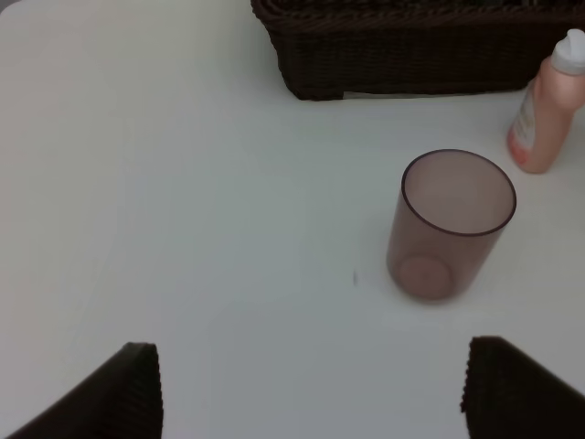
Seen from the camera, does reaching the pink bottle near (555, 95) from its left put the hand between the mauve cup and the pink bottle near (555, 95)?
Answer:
Yes.
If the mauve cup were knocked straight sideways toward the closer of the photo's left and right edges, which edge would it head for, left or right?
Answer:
Right.
